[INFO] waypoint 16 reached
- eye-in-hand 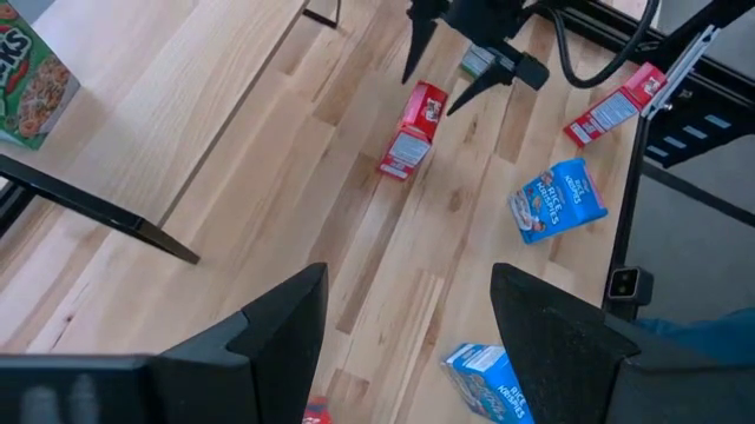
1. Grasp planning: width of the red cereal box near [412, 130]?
Maybe 3.9 cm.
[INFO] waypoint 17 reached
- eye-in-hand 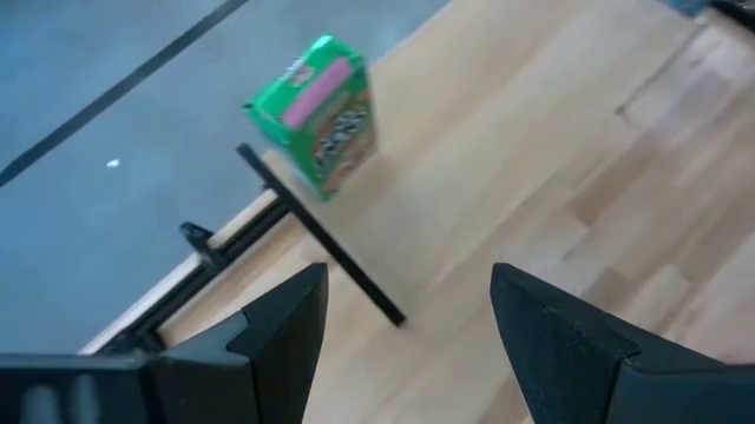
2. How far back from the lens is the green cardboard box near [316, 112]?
Depth: 23.4 cm.
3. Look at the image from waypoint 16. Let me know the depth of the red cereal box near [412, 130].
That's 42.0 cm.
